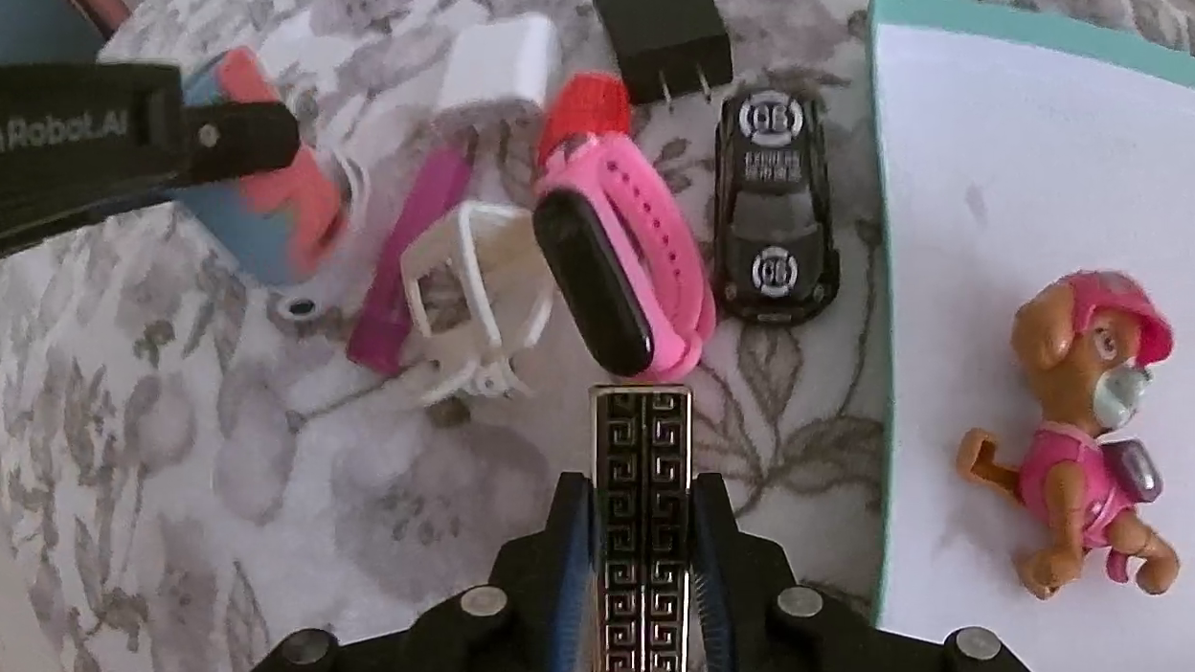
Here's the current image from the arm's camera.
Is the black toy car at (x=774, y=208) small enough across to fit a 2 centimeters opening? no
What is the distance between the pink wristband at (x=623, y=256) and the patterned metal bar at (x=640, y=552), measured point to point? ~6.2 centimeters
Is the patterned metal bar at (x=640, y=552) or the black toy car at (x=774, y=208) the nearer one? It's the patterned metal bar.
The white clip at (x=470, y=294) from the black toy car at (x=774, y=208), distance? approx 7.6 centimeters
